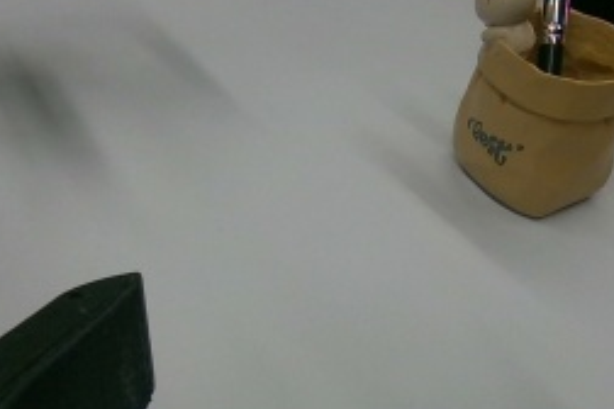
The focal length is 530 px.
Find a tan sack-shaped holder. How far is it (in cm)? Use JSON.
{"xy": [542, 122], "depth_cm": 23.4}
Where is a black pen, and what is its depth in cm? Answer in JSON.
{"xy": [556, 20], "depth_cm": 25.3}
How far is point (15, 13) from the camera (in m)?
0.420
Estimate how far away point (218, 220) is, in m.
0.263
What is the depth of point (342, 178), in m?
0.289
